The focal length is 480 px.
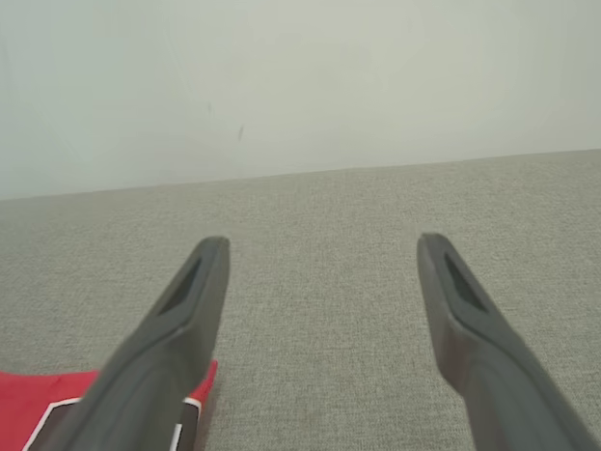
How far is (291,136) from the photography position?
0.615m

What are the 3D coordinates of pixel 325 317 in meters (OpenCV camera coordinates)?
(0.014, 0.052, 0.266)

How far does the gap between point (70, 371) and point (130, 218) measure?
17.5 cm

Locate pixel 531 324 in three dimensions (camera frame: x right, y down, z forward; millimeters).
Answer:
(124, 53, 241)

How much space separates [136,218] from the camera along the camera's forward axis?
40.7 centimetres

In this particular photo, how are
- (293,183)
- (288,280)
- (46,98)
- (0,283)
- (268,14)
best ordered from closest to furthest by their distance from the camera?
(288,280)
(0,283)
(293,183)
(268,14)
(46,98)

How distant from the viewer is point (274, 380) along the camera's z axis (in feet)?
0.765

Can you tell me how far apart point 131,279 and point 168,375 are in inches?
10.25

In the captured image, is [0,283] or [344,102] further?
[344,102]

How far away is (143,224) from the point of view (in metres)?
0.395

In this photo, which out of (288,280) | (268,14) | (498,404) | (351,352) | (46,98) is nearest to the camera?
(498,404)

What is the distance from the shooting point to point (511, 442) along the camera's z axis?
6.1 cm

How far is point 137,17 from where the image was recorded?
563 millimetres

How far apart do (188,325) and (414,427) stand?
15.3 cm

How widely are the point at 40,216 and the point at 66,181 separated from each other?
25.5 cm

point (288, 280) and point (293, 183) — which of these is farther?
point (293, 183)

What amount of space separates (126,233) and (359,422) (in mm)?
255

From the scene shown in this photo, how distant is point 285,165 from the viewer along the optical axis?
632 millimetres

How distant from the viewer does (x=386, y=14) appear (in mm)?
538

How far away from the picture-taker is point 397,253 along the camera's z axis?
1.019ft

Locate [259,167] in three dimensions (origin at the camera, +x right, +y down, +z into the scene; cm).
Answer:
(-5.4, -7.9, 63.7)

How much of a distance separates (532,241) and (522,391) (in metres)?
0.271

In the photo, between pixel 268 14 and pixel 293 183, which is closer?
pixel 293 183
